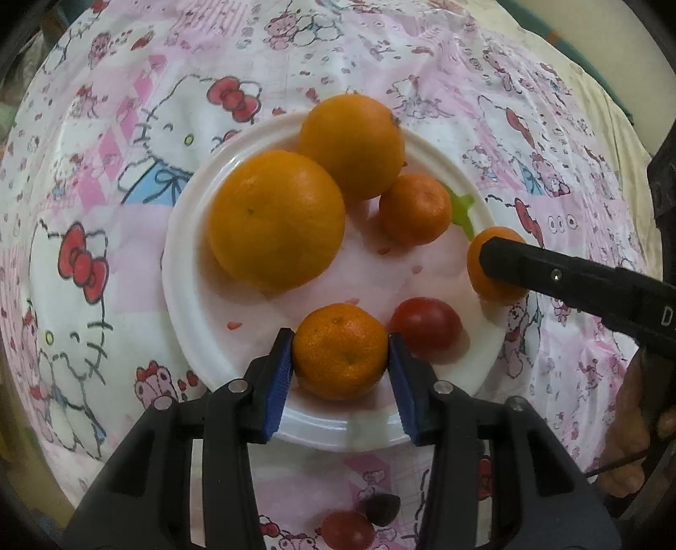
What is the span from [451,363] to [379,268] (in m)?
0.070

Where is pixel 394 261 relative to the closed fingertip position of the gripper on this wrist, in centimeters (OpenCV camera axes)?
(3.4, -4.1, 2.6)

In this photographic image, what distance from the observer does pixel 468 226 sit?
16.1cm

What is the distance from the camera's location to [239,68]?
16.0 cm

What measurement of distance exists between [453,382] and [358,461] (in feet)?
0.226

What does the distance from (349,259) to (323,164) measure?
5.7 centimetres

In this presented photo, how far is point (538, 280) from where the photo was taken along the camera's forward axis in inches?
3.35

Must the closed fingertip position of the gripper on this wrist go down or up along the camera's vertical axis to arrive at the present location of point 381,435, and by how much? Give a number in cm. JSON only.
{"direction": "down", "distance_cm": 4.2}

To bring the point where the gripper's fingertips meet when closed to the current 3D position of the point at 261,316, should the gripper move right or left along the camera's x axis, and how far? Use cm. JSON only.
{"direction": "left", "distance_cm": 4.0}

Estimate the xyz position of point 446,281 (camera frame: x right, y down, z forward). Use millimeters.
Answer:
(69, 6, 158)

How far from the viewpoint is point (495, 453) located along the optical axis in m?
0.054

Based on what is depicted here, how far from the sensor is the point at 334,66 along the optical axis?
0.170 metres

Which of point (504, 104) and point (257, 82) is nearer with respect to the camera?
point (257, 82)

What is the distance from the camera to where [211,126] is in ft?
0.473

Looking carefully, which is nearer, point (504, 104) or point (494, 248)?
point (494, 248)

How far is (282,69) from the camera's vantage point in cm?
16.7

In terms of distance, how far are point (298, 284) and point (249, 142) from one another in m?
0.087

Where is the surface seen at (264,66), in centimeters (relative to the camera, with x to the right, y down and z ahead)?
(-6.5, -17.6, 16.6)

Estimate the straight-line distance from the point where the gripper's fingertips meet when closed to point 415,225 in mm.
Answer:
73

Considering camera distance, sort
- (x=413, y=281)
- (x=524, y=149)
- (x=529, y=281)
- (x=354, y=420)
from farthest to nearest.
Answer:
(x=524, y=149)
(x=413, y=281)
(x=354, y=420)
(x=529, y=281)

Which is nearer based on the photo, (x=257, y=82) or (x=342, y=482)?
(x=342, y=482)

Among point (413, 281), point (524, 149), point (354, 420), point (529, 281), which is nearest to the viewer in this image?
point (529, 281)

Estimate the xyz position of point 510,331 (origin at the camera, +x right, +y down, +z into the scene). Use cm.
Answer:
(12.1, 4.2, 15.2)

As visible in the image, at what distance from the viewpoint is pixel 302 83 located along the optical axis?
0.165 metres

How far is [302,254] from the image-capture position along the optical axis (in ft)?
0.337

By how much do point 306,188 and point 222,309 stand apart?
0.232 ft

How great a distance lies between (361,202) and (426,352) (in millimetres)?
97
